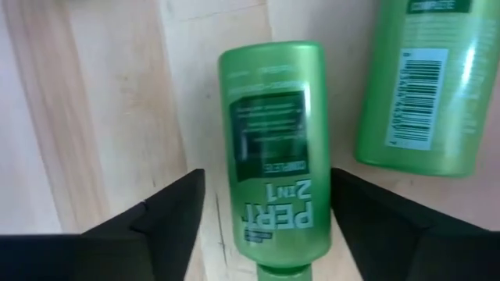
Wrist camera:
For the jaws to reach the green bottle seen at [271, 72], they need to travel 0 cm to the left, 5 cm up and 2 cm back.
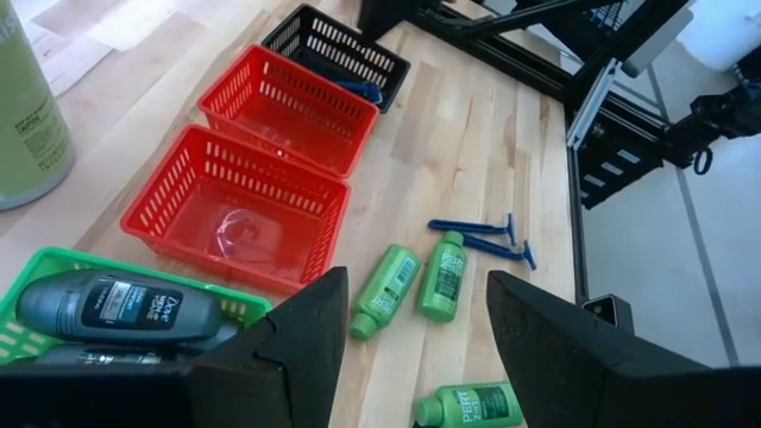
For the jaws to reach the green basket seen at [244, 307], they need to travel 11 cm to the left, 10 cm down and 14 cm forward.
